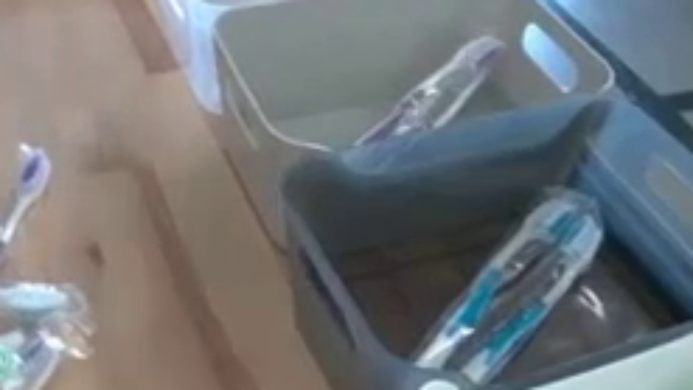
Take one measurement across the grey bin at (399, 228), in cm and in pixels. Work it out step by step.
Real span: about 20.7 cm
Edge pixels: (305, 337), (687, 154)
Span in pixels = sqrt((687 - 305)^2 + (337 - 154)^2) = 424 px
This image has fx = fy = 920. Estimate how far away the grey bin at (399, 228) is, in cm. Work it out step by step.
Depth = focal length * real span / span in pixels = 920 * 20.7 / 424 = 44.9 cm
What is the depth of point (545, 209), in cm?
48.2
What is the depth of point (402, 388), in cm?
35.3
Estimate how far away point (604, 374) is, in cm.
38.0
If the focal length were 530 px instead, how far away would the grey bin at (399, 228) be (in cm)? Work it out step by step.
Depth = focal length * real span / span in pixels = 530 * 20.7 / 424 = 25.9 cm
